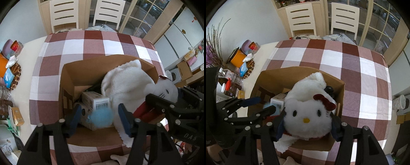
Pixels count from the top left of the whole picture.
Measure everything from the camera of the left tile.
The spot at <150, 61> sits 0.375m from the camera.
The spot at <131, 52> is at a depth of 0.362m.
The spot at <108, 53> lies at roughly 0.332m from the camera.
